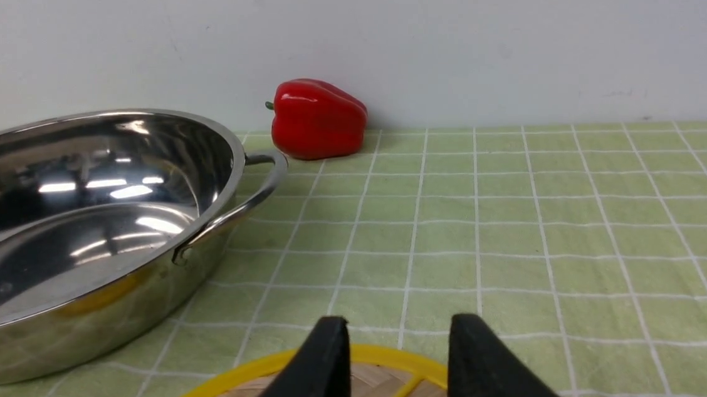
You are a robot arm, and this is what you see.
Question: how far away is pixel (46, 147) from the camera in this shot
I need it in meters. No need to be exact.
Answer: 0.48 meters.

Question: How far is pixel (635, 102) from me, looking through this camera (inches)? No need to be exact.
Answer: 21 inches.

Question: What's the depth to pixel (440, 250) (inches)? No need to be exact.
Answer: 16 inches.

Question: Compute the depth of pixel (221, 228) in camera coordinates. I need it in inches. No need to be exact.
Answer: 13 inches.

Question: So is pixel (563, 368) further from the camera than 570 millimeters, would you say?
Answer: No.

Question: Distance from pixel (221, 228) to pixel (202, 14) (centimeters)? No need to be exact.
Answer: 30 centimeters.

